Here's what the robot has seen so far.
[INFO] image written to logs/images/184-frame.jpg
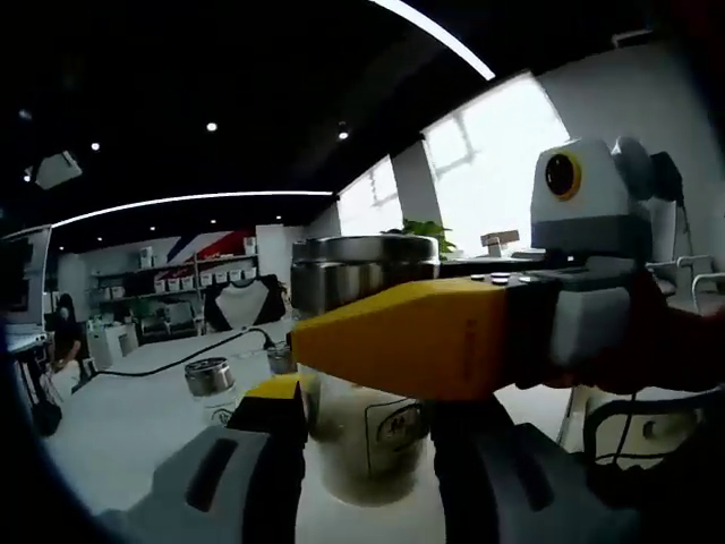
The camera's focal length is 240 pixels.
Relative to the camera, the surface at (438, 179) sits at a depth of 2.7 meters.
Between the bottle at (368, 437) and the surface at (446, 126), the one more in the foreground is the bottle at (368, 437).
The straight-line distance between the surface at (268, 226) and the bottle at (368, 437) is 5.6 meters.
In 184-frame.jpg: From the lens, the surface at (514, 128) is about 1.8 meters away.
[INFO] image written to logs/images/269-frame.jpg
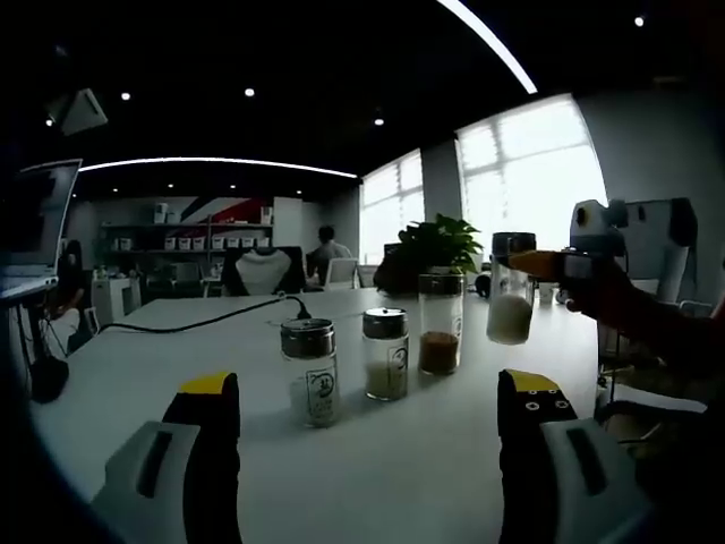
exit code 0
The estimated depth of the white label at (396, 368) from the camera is 0.2 meters.
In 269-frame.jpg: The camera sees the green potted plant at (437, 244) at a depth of 1.0 meters.
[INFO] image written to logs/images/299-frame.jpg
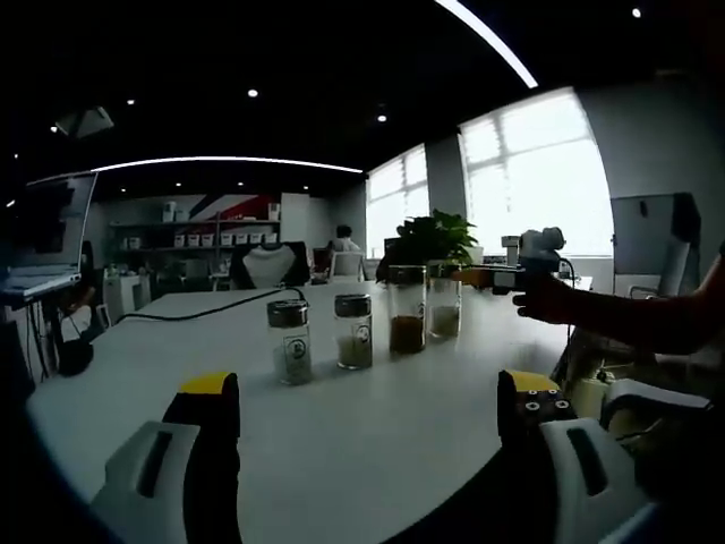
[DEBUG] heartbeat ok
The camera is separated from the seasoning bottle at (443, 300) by 0.4 meters.
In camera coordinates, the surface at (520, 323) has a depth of 0.4 meters.
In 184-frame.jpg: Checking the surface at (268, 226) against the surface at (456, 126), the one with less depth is the surface at (456, 126).
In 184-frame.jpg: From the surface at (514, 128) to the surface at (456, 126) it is 0.8 meters.
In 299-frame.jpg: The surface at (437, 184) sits 3.0 meters from the camera.
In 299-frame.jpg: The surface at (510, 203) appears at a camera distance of 2.2 meters.
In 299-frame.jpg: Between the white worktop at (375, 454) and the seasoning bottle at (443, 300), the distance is 0.3 meters.
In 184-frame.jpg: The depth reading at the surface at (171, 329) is 2.9 meters.
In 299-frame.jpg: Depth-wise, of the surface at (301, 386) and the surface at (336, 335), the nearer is the surface at (301, 386).
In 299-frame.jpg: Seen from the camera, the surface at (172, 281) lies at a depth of 3.3 meters.
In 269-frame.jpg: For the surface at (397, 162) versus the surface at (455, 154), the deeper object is the surface at (397, 162).
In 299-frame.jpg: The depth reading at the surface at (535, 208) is 1.9 meters.
